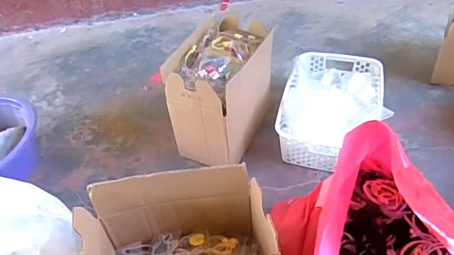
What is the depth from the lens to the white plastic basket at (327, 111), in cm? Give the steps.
Edges: (330, 52), (330, 172)
Physical size across the view: about 25.9 cm
Apparent size = 172 - 52 = 120 px
Focal length: about 400 px
Depth = focal length * physical size / apparent size = 400 * 25.9 / 120 = 86.3 cm
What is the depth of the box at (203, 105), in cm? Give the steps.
Edges: (212, 16), (212, 165)
Physical size across the view: about 31.6 cm
Apparent size = 165 - 16 = 149 px
Depth = focal length * physical size / apparent size = 400 * 31.6 / 149 = 84.8 cm
